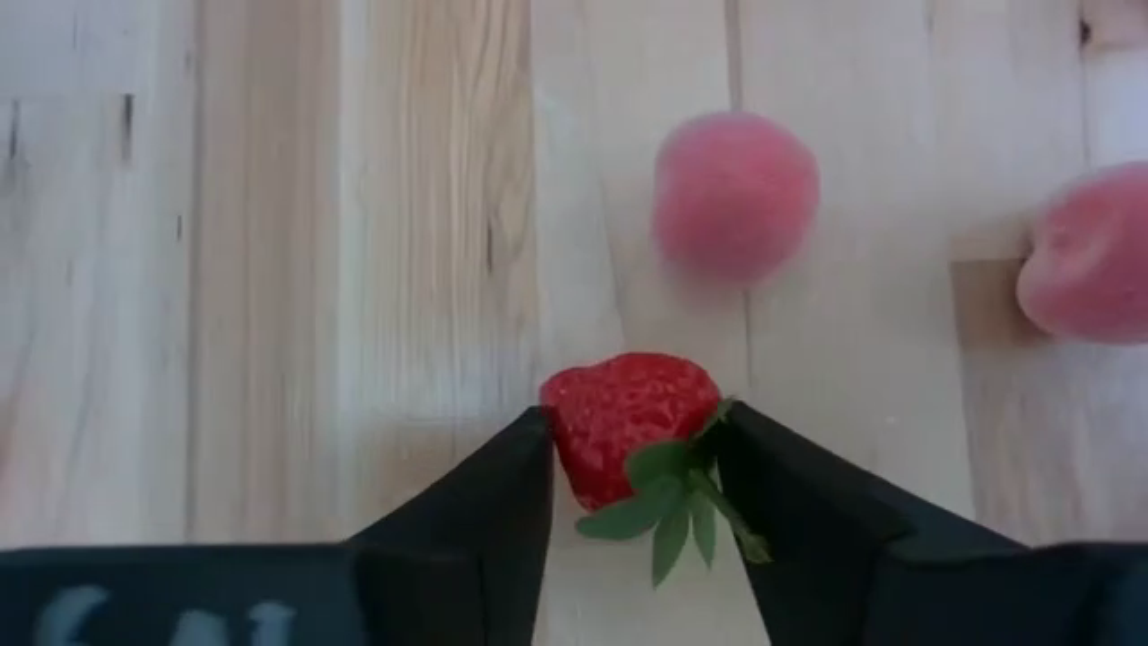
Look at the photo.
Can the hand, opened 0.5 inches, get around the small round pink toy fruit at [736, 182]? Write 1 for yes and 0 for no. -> 0
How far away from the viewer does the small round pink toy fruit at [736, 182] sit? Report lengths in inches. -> 3.9 inches
